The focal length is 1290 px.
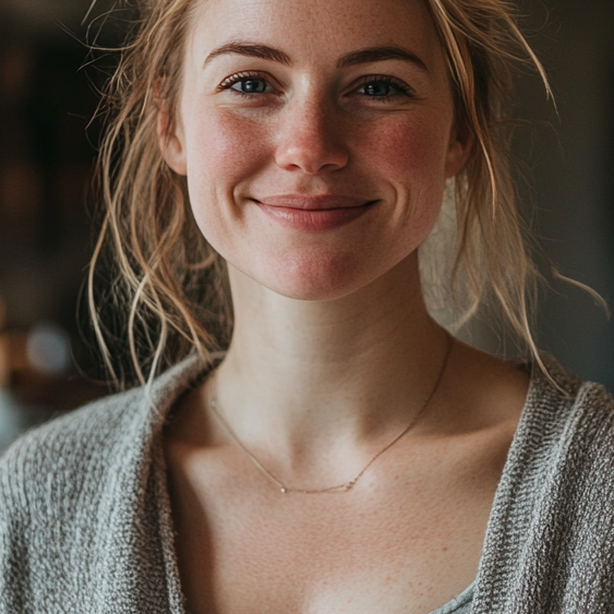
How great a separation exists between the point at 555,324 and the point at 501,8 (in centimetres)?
381

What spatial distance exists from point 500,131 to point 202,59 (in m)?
0.32

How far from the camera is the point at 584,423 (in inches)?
43.0

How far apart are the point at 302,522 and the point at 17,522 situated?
26 cm

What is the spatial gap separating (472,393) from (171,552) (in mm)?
307

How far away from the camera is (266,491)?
3.84ft

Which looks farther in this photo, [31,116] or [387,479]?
[31,116]

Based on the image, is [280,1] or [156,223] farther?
[156,223]

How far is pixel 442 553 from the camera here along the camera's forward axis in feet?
3.62

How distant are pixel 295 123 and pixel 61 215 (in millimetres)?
3372

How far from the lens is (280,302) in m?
1.13

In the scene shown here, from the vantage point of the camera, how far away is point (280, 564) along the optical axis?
113 centimetres

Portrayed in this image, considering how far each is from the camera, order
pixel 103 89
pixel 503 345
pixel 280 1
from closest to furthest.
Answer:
pixel 280 1
pixel 503 345
pixel 103 89

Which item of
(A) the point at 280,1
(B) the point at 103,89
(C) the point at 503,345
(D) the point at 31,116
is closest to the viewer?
(A) the point at 280,1

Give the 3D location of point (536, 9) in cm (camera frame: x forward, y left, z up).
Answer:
(453, -82, 106)

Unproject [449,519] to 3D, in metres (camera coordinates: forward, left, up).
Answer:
(1.12, -0.12, -0.18)

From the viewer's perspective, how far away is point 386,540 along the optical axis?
112 cm

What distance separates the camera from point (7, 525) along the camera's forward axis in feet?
3.83

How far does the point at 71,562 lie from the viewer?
1158mm

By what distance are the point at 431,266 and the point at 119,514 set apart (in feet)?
1.37

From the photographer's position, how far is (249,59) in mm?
1022

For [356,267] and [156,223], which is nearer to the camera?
[356,267]

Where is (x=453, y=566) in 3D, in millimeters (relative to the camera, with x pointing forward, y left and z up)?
(1098, -124, -220)
